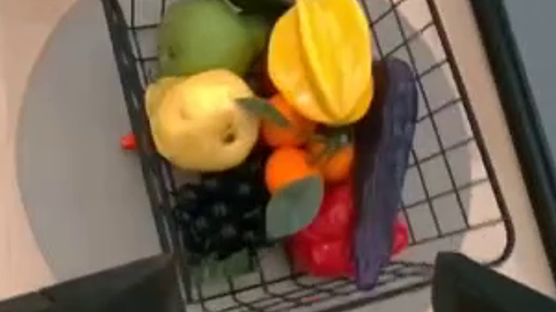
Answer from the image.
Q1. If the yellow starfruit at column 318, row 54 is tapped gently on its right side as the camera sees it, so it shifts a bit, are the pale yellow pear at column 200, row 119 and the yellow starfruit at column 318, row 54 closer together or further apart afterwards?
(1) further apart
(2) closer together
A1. (2)

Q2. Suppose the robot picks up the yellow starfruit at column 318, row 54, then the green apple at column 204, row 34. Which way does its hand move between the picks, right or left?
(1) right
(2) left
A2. (2)

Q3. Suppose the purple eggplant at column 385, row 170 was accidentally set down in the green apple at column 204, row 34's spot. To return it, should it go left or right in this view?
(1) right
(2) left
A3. (1)

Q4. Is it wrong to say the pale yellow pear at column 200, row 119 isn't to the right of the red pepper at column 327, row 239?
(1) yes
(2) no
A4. (2)

